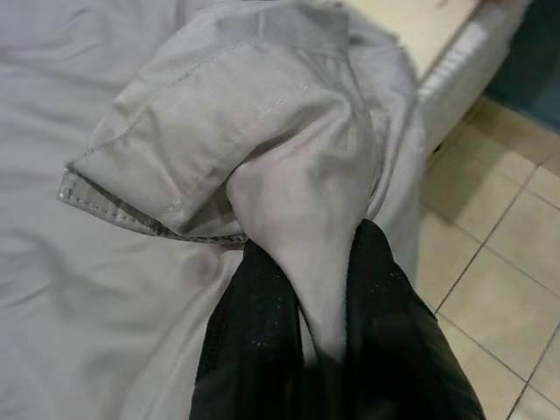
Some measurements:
Of the two, the spot at pixel <133, 251> and the spot at pixel <318, 385>, which one is farther back? Answer in a sentence.
Comparing the spot at pixel <318, 385> and the spot at pixel <133, 251>, the more distant object is the spot at pixel <133, 251>.
Of the two, the spot at pixel <91, 283> and the spot at pixel <266, 158>, which one is farther back? Answer in a sentence.
Comparing the spot at pixel <266, 158> and the spot at pixel <91, 283>, the more distant object is the spot at pixel <91, 283>.
Of the two, the spot at pixel <290, 104> and the spot at pixel <133, 26>, which one is farther back? Answer in a sentence.
Comparing the spot at pixel <133, 26> and the spot at pixel <290, 104>, the more distant object is the spot at pixel <133, 26>.
What distance separates the spot at pixel <129, 34> from the spot at pixel <266, 158>? Answer in a sentence.
The distance of the spot at pixel <129, 34> from the spot at pixel <266, 158> is about 13.3 inches.
depth of the spot at pixel <129, 34>
Answer in a sentence.
The z-distance from the camera to the spot at pixel <129, 34> is 13.5 inches.
